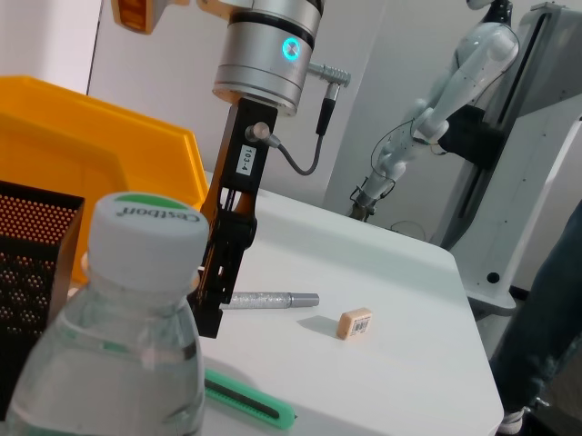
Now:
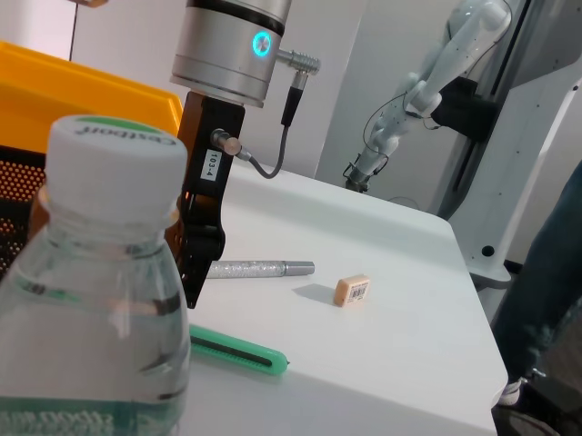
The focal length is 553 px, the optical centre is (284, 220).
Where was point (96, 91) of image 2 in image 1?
[116, 126]
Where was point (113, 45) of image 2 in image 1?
[130, 75]
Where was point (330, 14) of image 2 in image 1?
[340, 51]
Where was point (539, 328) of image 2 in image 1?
[543, 358]
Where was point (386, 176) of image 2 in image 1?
[392, 200]
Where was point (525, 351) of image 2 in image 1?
[528, 381]
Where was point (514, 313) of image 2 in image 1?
[518, 342]
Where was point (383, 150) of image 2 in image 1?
[390, 175]
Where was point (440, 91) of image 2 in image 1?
[447, 118]
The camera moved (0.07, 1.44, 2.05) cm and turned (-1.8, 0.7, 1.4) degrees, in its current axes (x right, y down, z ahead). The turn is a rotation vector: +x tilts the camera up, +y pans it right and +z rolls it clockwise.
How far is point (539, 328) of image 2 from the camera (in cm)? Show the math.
Same point in image 1: (543, 358)
Lens distortion: small
With the camera's turn undone = (543, 358) rotated by (1.8, -0.7, -1.4) degrees = (536, 333)
Disparity in y = 333 − 328 = 5 px, too small to triangulate
Depth by eye ≈ 137.1 cm
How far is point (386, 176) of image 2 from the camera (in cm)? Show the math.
Same point in image 1: (392, 200)
Lens distortion: small
With the camera's turn undone = (392, 200) rotated by (1.8, -0.7, -1.4) degrees = (384, 180)
Disparity in y = 180 − 176 = 4 px, too small to triangulate
Depth by eye ≈ 221.0 cm
